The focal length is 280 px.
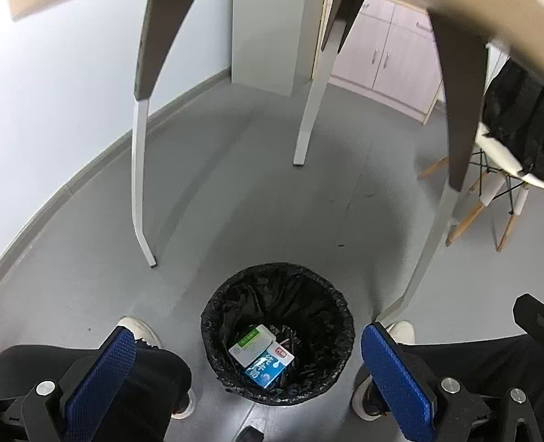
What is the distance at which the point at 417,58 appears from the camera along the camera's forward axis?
1281mm

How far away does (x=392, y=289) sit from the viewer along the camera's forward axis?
2.642ft

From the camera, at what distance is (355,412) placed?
0.551 meters

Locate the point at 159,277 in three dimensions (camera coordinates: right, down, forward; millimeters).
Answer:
(-320, 157, 745)

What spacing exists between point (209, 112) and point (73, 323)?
1107 millimetres

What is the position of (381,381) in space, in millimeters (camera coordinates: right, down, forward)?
(42, 58, 87)

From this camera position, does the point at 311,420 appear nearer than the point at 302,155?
Yes

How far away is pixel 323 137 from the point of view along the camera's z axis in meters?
1.253

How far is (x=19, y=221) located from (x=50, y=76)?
0.509 m

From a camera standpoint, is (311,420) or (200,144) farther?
(200,144)

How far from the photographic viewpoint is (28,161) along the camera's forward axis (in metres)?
0.654

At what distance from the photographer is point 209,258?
2.637 ft

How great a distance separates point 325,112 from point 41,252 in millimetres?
1447

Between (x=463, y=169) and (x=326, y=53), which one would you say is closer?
(x=463, y=169)

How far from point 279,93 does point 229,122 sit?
1.420ft

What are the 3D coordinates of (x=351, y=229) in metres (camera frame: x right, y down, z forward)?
(0.271, 0.026, 0.930)

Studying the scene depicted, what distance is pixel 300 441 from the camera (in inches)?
20.32

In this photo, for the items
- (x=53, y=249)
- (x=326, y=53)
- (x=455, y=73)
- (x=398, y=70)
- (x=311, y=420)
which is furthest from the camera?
(x=398, y=70)

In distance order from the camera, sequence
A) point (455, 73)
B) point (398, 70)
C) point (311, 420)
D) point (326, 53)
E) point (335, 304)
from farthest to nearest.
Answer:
1. point (398, 70)
2. point (326, 53)
3. point (311, 420)
4. point (335, 304)
5. point (455, 73)

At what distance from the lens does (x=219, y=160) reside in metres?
1.079

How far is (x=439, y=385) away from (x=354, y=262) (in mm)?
814

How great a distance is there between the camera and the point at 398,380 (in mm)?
76

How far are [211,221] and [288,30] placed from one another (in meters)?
1.048
